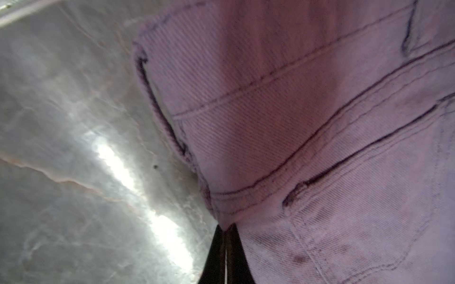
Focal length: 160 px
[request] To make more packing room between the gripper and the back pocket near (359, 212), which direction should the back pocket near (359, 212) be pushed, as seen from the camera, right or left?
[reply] right
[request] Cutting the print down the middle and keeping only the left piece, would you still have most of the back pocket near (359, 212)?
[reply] no
